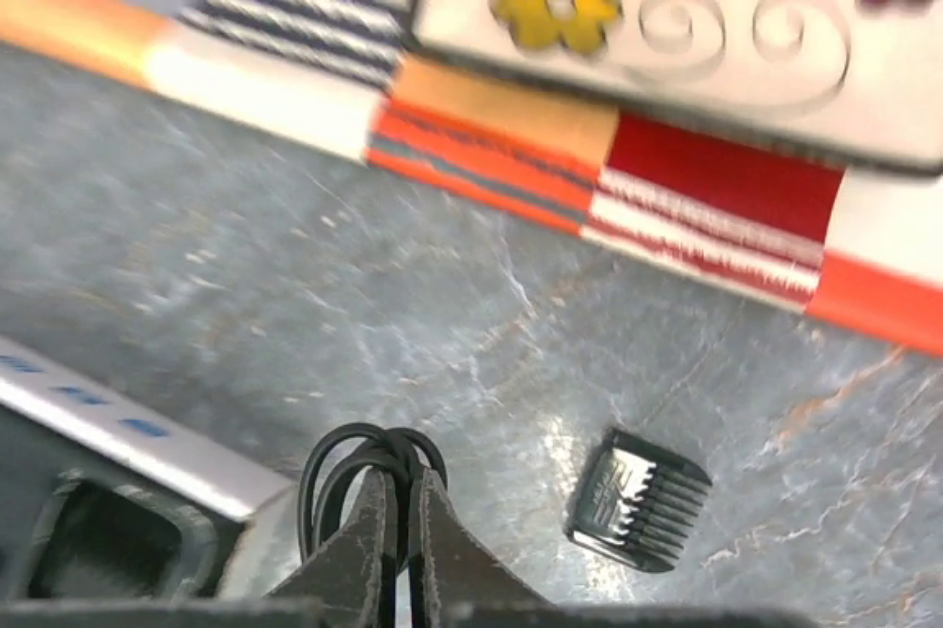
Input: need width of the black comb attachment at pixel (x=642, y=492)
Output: 4.8 cm
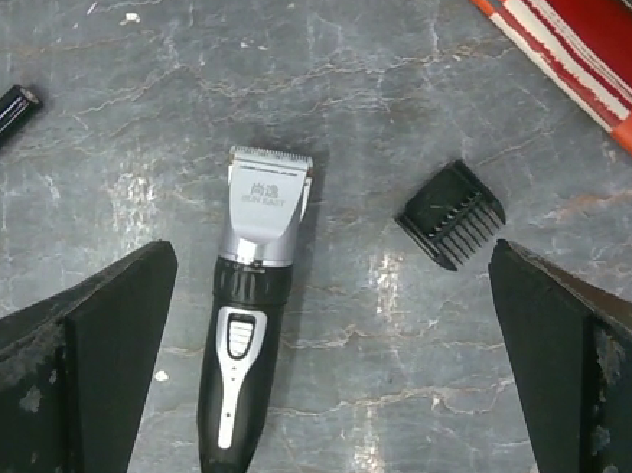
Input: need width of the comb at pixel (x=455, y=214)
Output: 4.8 cm
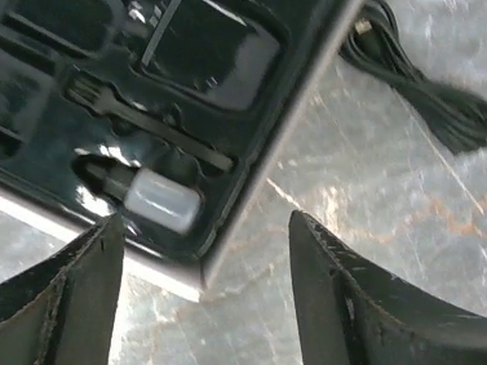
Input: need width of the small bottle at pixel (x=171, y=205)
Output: 2.0 cm
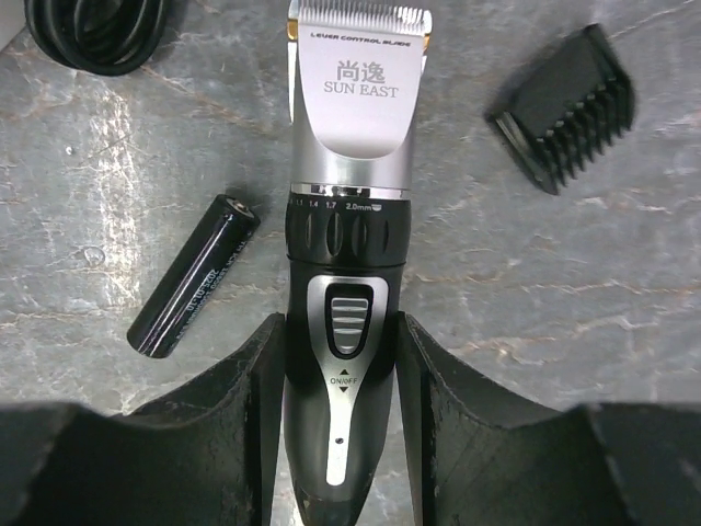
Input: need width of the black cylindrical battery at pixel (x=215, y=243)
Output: 1.7 cm
